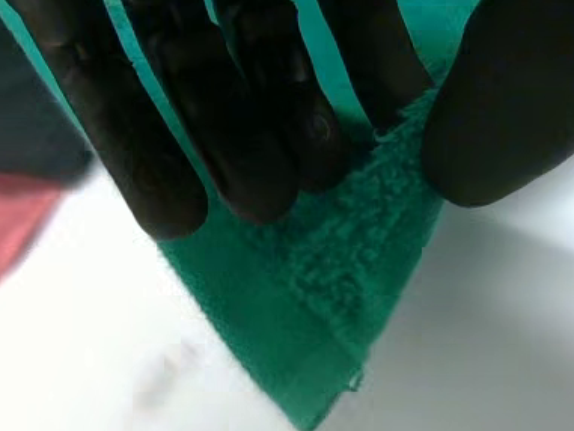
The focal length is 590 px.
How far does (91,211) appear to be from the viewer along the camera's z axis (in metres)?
0.288

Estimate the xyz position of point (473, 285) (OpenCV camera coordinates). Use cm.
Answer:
(6.3, 2.4, 19.5)

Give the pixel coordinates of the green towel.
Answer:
(326,284)

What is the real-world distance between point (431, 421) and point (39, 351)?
0.560 feet

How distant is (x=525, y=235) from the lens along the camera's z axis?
19.8 cm

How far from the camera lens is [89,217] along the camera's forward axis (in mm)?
287

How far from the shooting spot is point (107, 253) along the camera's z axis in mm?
272

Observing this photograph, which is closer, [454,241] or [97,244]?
[454,241]

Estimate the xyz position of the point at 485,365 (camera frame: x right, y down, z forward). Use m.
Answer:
(0.063, 0.047, 0.182)

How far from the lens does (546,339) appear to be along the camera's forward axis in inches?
7.03

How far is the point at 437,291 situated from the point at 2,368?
19.1 centimetres

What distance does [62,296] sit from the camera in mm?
271

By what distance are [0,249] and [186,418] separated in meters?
0.143

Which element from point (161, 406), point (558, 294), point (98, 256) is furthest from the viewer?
point (98, 256)

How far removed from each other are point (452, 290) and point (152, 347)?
120 millimetres

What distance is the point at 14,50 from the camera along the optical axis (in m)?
0.323

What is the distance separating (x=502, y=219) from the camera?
20.5 centimetres

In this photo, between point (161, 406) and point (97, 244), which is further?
point (97, 244)
